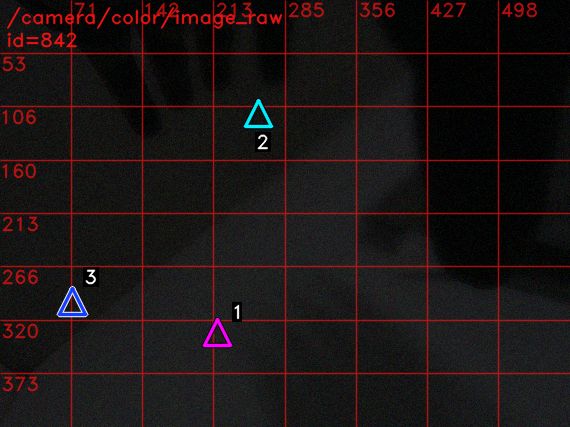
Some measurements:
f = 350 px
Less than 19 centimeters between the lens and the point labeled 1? nope
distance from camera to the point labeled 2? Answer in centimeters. 66.7 centimeters
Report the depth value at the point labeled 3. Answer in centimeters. 59.4 centimeters
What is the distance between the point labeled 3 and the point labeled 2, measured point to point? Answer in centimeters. 47.1 centimeters
